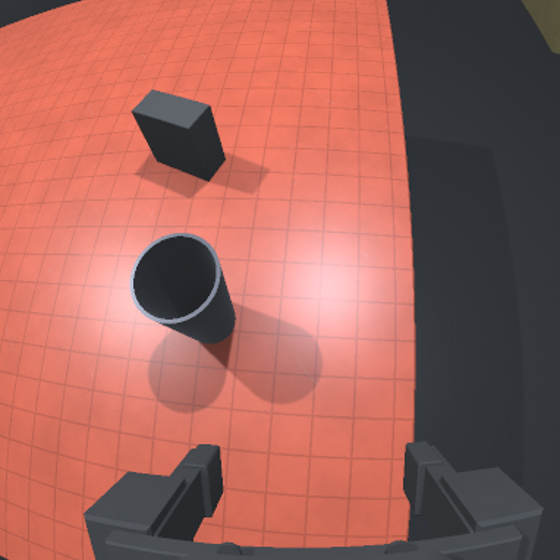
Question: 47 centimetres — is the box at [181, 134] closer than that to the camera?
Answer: yes

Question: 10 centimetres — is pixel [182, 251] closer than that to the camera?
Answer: no

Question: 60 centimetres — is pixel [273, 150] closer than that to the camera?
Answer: yes

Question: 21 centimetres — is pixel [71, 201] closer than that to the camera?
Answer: no

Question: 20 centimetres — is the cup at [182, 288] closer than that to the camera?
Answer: no

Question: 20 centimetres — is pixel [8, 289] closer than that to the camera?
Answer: no

